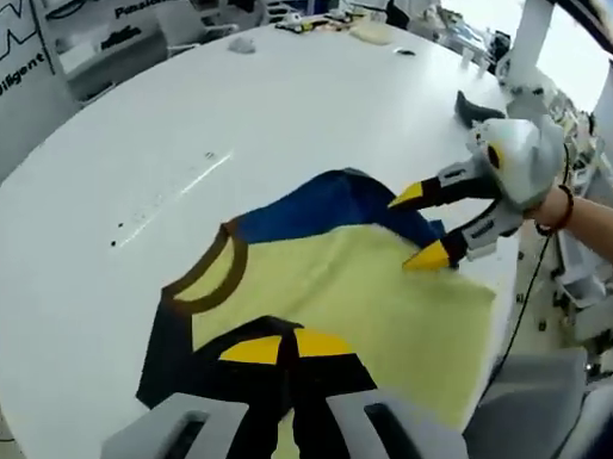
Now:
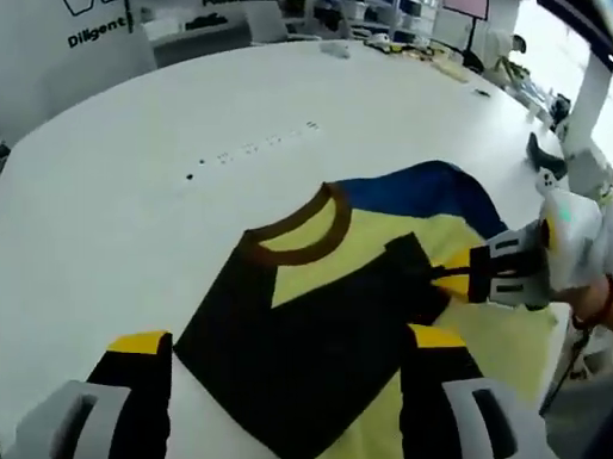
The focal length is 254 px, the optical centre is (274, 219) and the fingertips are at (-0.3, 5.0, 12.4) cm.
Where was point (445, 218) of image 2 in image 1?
[343, 230]
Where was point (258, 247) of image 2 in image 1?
[174, 301]
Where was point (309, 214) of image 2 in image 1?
[211, 258]
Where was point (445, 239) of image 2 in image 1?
[346, 250]
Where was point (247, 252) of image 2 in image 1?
[167, 307]
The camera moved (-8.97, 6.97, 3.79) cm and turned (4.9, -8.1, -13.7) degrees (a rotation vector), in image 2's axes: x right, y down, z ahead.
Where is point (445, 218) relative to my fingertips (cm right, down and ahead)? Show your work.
In image 1: (343, 230)
Lens distortion: too large to triangulate
Depth by eye ~ 26.9 cm
Right of the camera ~ 21.7 cm
Down from the camera ~ -0.1 cm
From the fingertips = (right, down, depth) - fingertips = (21.7, -0.1, 26.9) - (-0.3, 5.0, 12.4) = (22.0, -5.1, 14.5) cm
Between the fingers? no
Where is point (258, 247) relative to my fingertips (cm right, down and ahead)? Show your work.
In image 1: (174, 301)
Lens distortion: too large to triangulate
Depth by eye ~ 25.8 cm
Right of the camera = (x - centre x) * depth / focal length = (258 - 274) * 25.8 / 254 = -1.6 cm
Down from the camera = (y - centre y) * depth / focal length = (247 - 219) * 25.8 / 254 = 2.8 cm
From the fingertips = (right, down, depth) - fingertips = (-1.6, 2.8, 25.8) - (-0.3, 5.0, 12.4) = (-1.3, -2.2, 13.4) cm
Between the fingers? no
